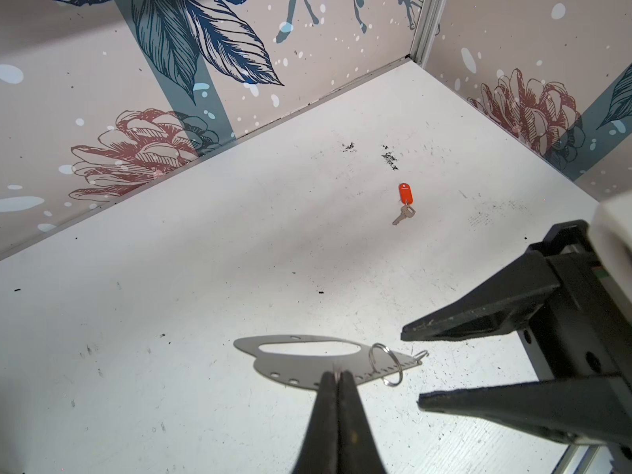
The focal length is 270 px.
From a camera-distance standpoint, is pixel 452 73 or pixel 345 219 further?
pixel 452 73

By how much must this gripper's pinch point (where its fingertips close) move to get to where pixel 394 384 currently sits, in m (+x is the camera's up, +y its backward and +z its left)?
(-0.145, -0.279, -0.105)

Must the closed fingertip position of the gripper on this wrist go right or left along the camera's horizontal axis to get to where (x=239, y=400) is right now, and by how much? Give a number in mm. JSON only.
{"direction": "left", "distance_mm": 108}

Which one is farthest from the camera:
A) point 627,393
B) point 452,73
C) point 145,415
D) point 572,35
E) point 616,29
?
point 452,73

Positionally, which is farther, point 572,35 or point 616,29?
point 572,35

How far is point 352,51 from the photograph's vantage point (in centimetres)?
63.6

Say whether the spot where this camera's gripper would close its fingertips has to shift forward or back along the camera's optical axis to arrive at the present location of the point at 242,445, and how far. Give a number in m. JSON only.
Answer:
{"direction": "forward", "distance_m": 0.258}

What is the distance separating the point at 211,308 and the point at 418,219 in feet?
1.268

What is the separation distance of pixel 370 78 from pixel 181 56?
449 mm

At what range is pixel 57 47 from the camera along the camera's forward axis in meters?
0.370

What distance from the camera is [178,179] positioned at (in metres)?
0.540

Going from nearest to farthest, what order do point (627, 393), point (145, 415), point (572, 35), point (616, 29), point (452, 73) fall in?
point (627, 393)
point (145, 415)
point (616, 29)
point (572, 35)
point (452, 73)

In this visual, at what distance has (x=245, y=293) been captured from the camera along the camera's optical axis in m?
0.438

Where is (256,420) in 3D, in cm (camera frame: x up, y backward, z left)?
(-22.6, -36.4, 7.7)

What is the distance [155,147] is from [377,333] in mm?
514

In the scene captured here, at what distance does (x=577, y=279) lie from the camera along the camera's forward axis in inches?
4.54

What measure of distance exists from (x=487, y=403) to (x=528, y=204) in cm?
54.2

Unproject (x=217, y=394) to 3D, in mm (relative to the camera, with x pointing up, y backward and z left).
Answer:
(-200, -378, 131)

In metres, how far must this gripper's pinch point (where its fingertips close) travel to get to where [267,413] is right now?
0.328

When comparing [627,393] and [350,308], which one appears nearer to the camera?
[627,393]

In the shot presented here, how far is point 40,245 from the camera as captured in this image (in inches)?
18.96

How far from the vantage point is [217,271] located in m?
0.455

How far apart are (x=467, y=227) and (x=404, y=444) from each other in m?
0.346

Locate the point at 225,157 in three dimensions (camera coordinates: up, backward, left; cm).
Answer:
(15.5, -56.4, 18.5)

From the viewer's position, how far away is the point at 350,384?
0.085 m

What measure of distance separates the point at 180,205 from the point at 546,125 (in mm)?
803

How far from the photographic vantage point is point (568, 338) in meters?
0.119
